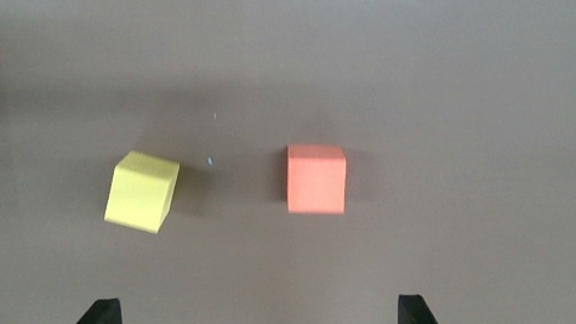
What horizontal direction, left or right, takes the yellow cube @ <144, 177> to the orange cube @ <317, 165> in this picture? Right.
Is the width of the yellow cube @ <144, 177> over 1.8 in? Yep.
